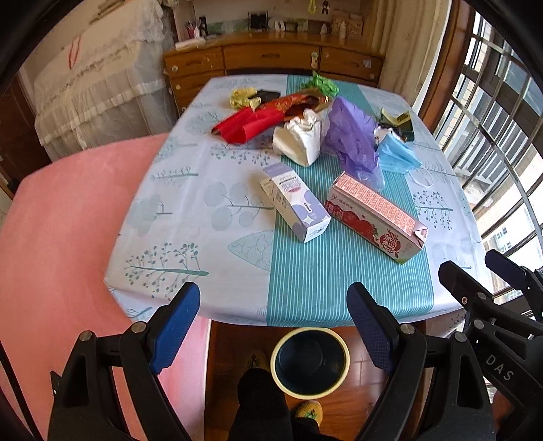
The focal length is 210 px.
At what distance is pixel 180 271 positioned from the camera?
0.801ft

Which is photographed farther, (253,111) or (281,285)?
(253,111)

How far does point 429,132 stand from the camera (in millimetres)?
413

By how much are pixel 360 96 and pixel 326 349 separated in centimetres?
88.4

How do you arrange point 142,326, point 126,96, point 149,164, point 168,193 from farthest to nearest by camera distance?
point 126,96
point 149,164
point 168,193
point 142,326

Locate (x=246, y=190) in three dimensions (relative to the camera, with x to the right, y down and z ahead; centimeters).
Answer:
(-3.6, -5.8, 30.4)

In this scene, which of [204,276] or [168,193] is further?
[168,193]

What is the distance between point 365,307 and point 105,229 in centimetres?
58.5

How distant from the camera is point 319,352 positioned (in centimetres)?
74.4

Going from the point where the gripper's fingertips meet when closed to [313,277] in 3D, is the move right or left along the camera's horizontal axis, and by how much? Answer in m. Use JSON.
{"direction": "right", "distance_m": 0.051}

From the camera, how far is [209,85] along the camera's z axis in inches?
20.25

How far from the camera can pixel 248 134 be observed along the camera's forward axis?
1.038 feet

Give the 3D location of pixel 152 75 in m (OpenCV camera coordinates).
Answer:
(-0.683, -0.892, 0.813)

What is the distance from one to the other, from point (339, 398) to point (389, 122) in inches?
39.13

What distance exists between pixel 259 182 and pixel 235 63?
96.2 centimetres

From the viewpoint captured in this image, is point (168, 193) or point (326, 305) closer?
point (326, 305)

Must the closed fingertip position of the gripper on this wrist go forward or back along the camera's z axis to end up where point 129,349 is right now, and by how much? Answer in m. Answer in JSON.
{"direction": "back", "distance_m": 0.074}

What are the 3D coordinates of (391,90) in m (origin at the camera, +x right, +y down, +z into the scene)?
(0.575, -0.663, 0.707)

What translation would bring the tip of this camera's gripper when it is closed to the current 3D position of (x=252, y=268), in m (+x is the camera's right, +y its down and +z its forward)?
(-0.021, 0.012, 0.116)

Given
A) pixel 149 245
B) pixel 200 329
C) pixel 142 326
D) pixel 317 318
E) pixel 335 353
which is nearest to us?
pixel 142 326

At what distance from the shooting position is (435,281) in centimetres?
22.9

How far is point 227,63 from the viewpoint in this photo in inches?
32.53

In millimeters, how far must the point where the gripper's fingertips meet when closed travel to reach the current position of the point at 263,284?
111

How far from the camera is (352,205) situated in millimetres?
239

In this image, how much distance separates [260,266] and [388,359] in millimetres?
197

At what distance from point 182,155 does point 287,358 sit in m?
0.804

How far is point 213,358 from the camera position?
603mm
